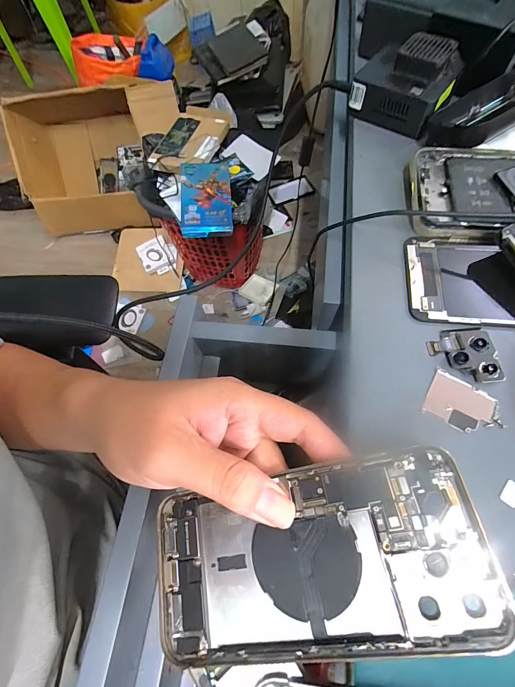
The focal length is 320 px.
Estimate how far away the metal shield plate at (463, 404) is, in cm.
19.6
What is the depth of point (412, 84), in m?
0.269
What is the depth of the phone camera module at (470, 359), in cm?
20.6
